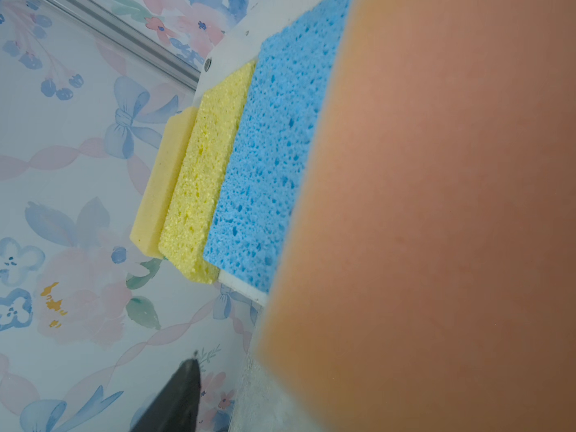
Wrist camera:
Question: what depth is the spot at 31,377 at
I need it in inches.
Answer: 17

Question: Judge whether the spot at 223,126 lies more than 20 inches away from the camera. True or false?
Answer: False.

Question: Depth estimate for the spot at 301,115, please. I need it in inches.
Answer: 4

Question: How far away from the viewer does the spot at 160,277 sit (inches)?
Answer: 22

